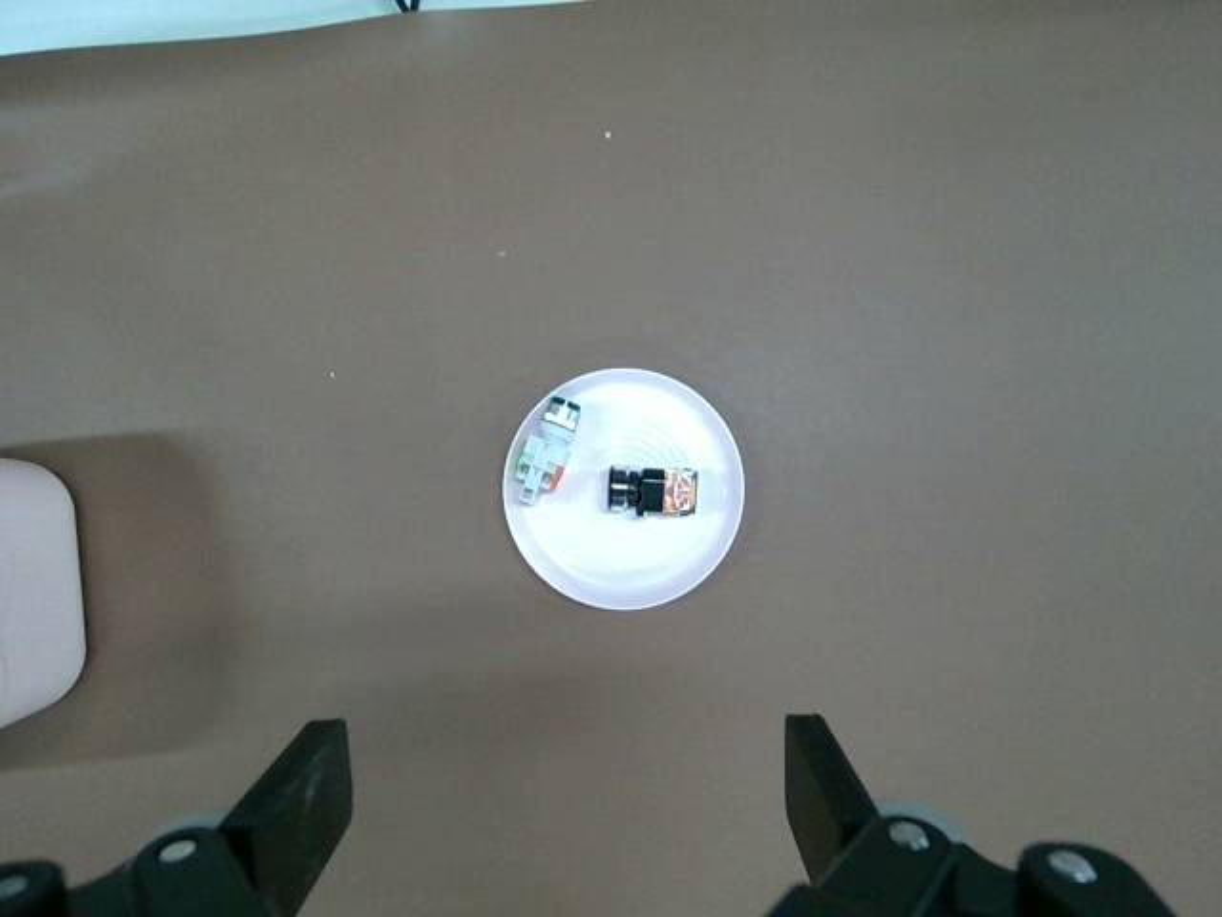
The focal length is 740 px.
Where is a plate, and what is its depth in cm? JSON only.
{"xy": [621, 562], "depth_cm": 58.0}
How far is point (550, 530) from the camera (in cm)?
58.0
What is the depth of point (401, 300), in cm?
59.4
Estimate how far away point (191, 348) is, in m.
0.60
